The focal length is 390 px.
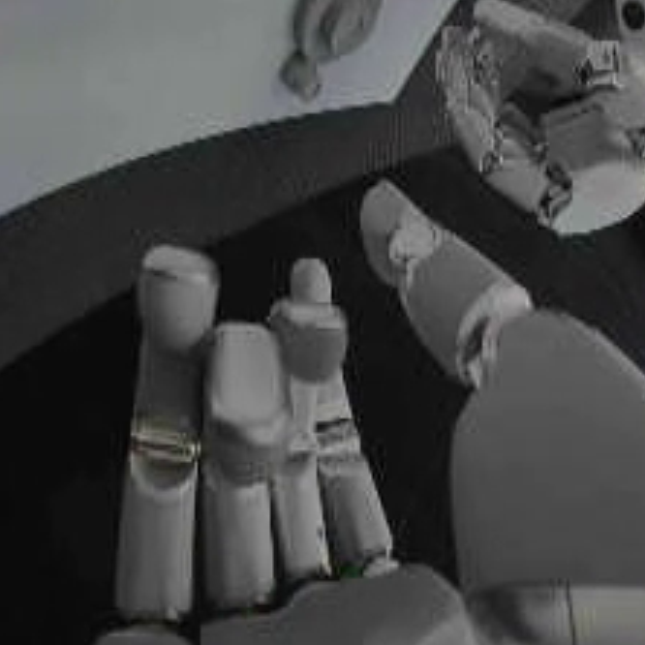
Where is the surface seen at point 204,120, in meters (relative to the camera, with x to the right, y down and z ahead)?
(-0.071, -0.094, 0.218)

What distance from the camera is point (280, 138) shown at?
29.8cm

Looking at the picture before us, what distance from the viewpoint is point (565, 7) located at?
0.463 metres

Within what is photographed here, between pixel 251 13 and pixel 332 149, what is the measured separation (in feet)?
0.701

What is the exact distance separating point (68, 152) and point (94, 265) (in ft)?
0.288

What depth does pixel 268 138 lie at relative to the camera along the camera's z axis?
0.286 m

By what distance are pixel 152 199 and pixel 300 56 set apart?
11.6 cm

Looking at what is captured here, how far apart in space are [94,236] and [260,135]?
12.7cm

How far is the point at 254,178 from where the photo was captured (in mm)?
320

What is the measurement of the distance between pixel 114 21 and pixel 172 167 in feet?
0.340

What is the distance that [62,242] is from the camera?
0.203m

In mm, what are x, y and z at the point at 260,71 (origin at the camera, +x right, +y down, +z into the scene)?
(-40, -118, 217)

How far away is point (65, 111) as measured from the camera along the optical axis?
5.79 inches

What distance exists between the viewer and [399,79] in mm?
351

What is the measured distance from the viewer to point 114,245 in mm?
244

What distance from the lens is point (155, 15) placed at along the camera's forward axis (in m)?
0.143

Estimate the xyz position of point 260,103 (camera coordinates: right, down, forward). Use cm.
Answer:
(-4.3, -11.3, 24.1)

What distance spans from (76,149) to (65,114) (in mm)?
20
